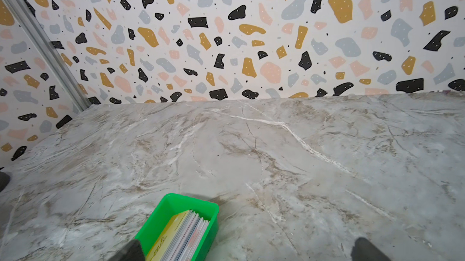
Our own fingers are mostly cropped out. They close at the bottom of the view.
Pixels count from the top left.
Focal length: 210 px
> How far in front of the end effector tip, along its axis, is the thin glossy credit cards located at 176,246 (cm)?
approximately 11.2 cm
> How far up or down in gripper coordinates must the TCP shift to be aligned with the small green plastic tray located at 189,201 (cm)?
down: 13.9 cm
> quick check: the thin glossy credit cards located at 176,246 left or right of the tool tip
left
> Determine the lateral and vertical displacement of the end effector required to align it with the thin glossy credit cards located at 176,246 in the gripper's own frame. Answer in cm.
left: 9.1 cm, down: 15.0 cm
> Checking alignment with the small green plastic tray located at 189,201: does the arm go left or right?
left
